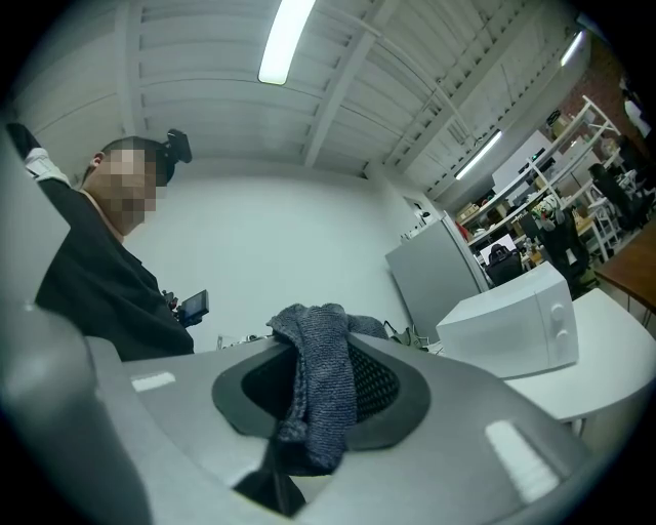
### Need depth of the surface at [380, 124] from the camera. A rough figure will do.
The depth is 1.26m.

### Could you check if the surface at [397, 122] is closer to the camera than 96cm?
No

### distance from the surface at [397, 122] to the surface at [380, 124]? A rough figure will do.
Straight line: 0.21m.

